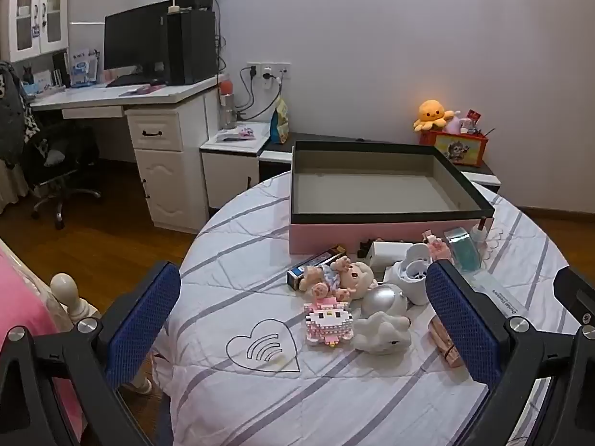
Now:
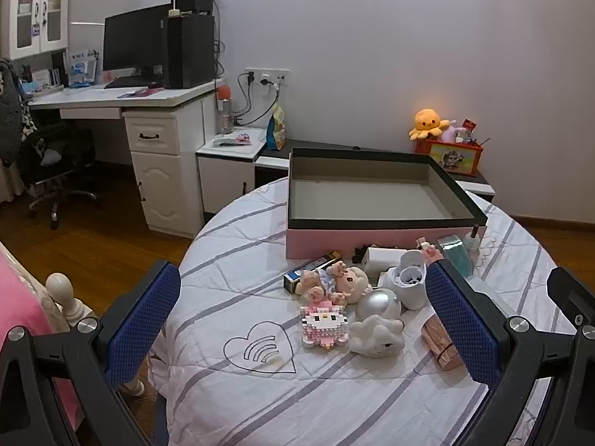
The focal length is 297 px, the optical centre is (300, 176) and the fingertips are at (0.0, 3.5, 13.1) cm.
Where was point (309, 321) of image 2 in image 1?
[313, 318]
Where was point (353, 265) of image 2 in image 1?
[358, 260]
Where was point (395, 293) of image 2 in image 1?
[401, 289]
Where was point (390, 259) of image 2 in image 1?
[396, 253]
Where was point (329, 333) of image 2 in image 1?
[334, 330]
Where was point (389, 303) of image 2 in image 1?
[394, 299]
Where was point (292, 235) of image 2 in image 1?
[295, 229]
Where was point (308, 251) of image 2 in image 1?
[312, 246]
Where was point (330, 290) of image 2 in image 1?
[334, 286]
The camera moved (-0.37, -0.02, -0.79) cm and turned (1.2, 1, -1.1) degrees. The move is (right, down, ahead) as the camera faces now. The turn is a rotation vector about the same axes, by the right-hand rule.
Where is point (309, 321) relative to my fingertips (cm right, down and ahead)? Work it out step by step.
In image 1: (313, 318)
Lens distortion: too large to triangulate
Estimated depth ≈ 25.2 cm
Right of the camera ≈ 0.9 cm
Down from the camera ≈ 13.4 cm
From the fingertips = (right, down, depth) − fingertips = (0.9, 13.4, 25.2) − (0.0, 3.5, 13.1) = (0.9, 9.9, 12.1) cm
Between the fingers? no
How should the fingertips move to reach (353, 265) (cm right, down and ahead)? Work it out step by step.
In image 1: (358, 260)
Lens distortion: small
With the camera's turn undone = (358, 260) rotated by (-1.2, -1, 1.1) degrees = (351, 268)
Shift in y = 268 − 265 = 3 px, too small to triangulate
Estimated depth ≈ 35.6 cm
Right of the camera ≈ 6.7 cm
Down from the camera ≈ 11.2 cm
From the fingertips = (right, down, depth) − fingertips = (6.7, 11.2, 35.6) − (0.0, 3.5, 13.1) = (6.7, 7.7, 22.5) cm
Between the fingers? no
